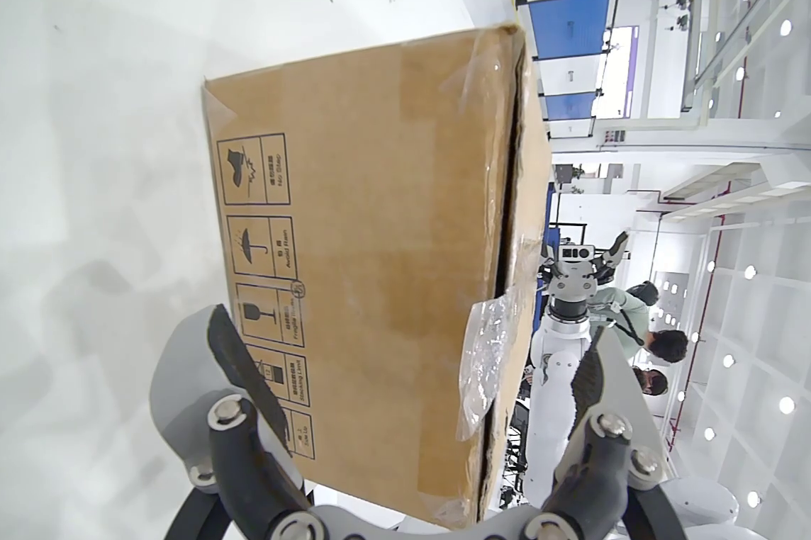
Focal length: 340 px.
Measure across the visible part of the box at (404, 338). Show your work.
Physical size ≈ 23.7 cm
Edges: (366, 50), (428, 520)
Apparent size = √((428 - 366)² + (520 - 50)²) = 474 px
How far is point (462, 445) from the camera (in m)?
0.171
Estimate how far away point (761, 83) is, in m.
3.856
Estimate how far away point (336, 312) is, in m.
0.179
